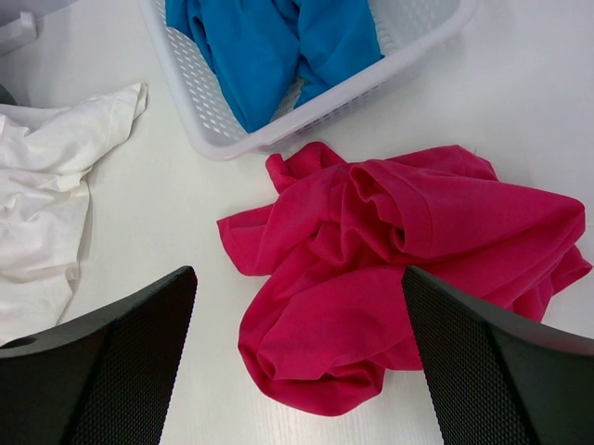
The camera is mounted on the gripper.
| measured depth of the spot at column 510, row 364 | 2.9 in |
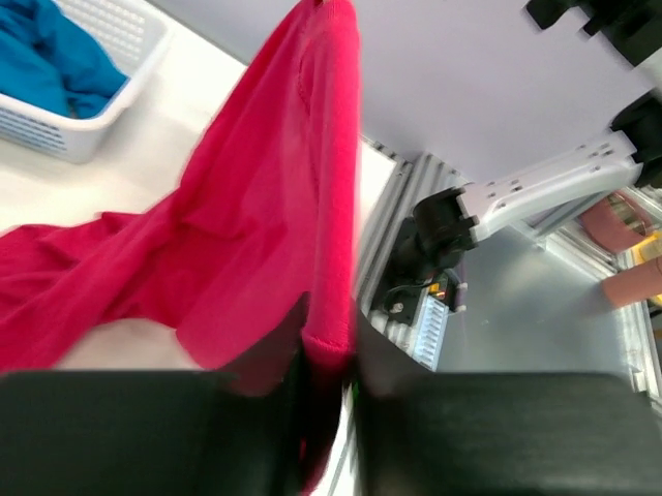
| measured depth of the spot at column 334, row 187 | 4.4 in |
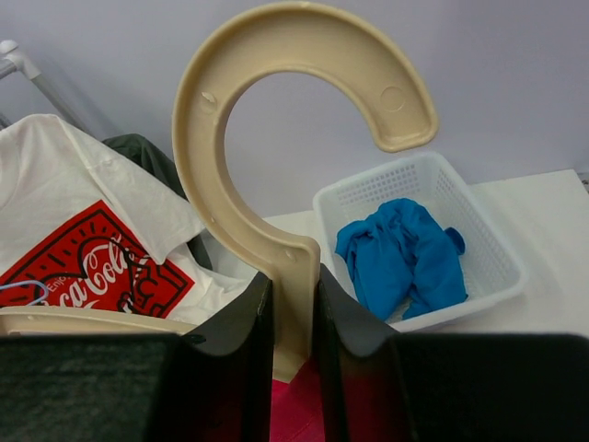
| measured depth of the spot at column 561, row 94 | 23.1 in |
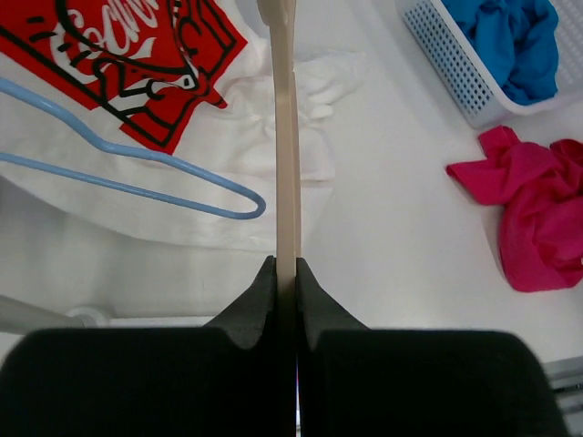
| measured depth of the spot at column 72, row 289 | 16.2 in |
